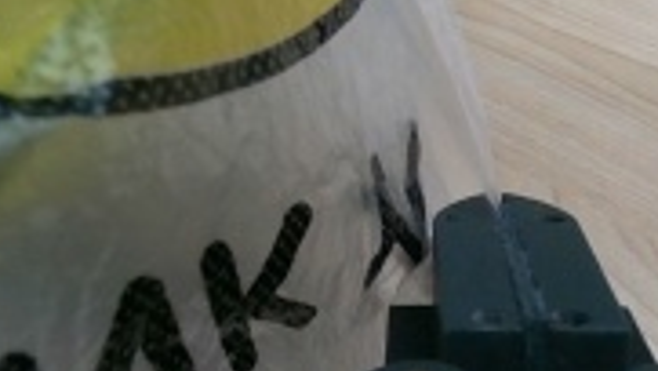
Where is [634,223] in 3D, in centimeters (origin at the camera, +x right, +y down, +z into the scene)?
(8.4, 1.0, 20.8)

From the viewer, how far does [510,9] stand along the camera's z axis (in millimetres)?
278

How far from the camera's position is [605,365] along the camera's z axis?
0.246 feet

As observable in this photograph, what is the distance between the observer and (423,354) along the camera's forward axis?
0.085m

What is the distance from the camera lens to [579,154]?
0.228m

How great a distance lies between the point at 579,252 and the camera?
0.093 m

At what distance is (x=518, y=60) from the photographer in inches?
10.26

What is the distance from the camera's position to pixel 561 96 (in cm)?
24.5

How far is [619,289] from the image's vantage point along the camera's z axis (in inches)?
7.75

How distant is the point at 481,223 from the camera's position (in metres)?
0.108
